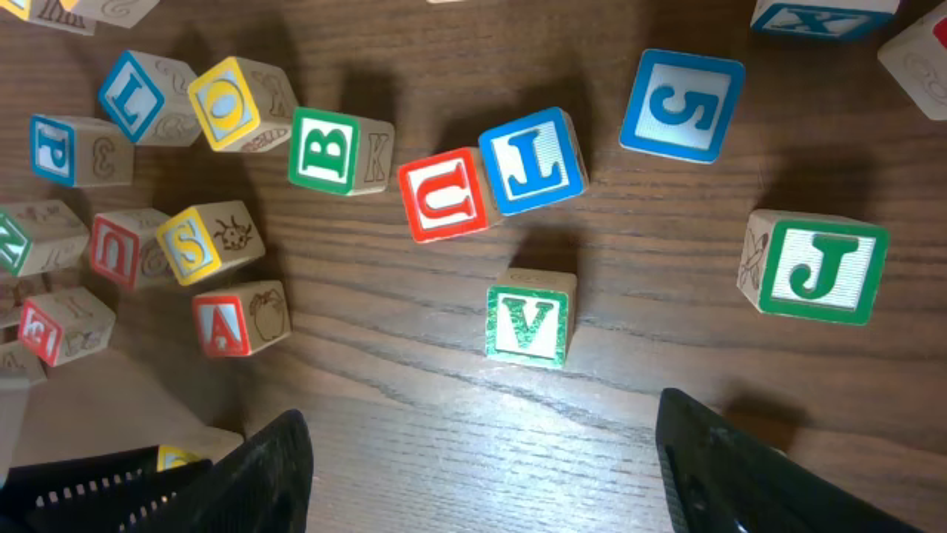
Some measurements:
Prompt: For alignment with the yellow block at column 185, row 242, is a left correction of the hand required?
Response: yep

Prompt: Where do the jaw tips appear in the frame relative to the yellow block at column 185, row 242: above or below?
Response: below

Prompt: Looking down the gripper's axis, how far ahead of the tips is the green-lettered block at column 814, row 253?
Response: 6.0 centimeters

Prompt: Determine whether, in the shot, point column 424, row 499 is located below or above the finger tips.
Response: below

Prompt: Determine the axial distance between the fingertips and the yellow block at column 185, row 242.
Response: 13.0 centimeters

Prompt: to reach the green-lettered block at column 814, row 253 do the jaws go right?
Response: yep

